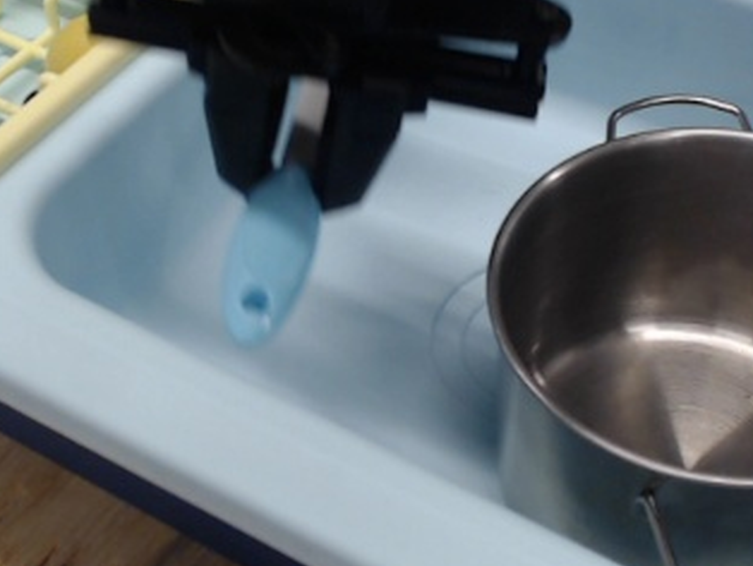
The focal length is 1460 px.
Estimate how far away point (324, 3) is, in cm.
29.7
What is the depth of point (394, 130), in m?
0.320
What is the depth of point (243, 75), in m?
0.312
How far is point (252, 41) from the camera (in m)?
0.309
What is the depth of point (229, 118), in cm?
32.4
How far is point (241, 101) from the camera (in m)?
0.319
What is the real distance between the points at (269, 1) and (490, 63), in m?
0.053
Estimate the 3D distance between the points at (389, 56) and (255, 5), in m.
0.031
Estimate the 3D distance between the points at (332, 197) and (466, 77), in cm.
4.8
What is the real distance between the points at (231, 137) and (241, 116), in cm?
0.9
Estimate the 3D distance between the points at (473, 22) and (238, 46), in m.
0.050
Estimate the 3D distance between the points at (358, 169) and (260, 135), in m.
0.024
